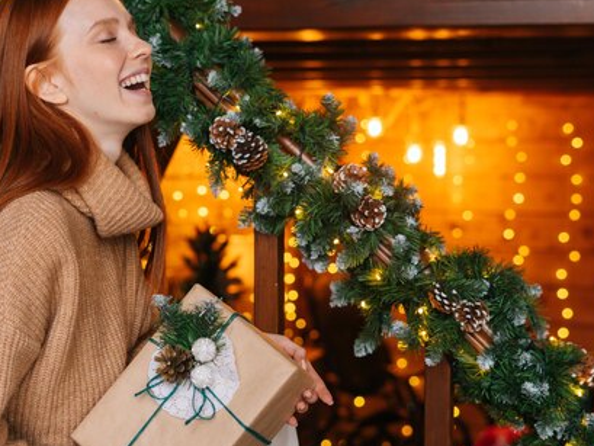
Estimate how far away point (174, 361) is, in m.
1.259
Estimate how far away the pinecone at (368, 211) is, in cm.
161.9
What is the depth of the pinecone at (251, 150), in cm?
166.9
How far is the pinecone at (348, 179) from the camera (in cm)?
163.3
